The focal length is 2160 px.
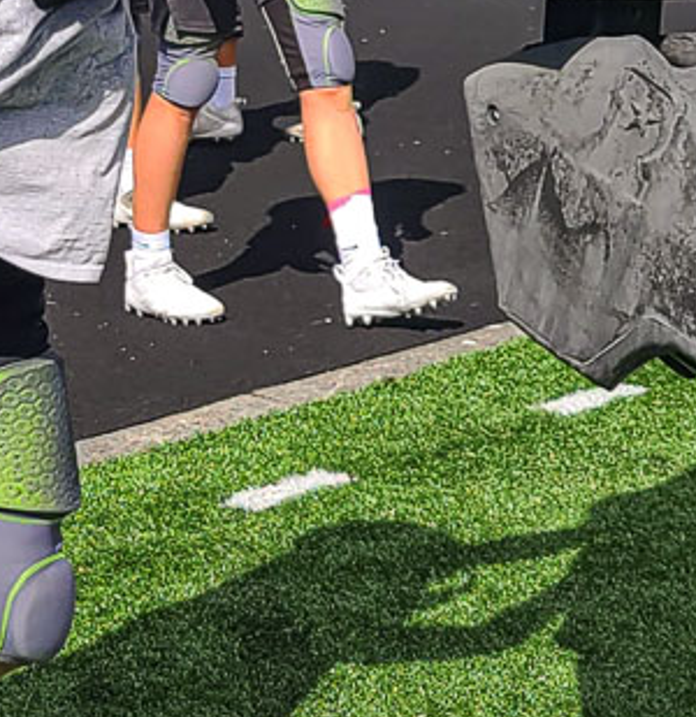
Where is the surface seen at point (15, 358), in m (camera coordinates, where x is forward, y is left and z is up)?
(2.94, 0.45, 0.00)

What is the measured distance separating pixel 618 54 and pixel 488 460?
2.54 meters

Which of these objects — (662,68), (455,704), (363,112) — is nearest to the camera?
(662,68)

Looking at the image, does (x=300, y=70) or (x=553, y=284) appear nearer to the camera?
(x=553, y=284)

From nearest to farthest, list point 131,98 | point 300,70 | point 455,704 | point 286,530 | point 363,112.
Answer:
point 131,98 < point 455,704 < point 286,530 < point 300,70 < point 363,112

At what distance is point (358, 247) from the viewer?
5.81 metres

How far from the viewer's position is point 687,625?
3.91m

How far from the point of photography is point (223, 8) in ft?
20.0

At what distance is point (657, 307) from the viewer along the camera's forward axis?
219cm

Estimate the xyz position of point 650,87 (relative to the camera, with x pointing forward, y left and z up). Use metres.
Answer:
(2.20, -0.31, 0.28)

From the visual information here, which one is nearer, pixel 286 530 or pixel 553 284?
pixel 553 284

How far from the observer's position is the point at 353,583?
4.11 metres

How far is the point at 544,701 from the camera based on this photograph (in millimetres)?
3660

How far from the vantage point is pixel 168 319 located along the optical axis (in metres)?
5.93

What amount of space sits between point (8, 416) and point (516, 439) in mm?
2123

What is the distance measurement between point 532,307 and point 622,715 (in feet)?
4.71

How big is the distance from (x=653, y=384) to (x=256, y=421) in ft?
3.13

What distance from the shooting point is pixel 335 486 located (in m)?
4.58

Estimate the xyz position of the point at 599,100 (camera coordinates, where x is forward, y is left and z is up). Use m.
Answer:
(2.24, -0.26, 0.27)

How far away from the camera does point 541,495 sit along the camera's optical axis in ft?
14.8

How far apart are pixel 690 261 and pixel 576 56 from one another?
28 cm

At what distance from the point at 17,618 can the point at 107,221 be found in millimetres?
554

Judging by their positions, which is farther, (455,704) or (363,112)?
(363,112)
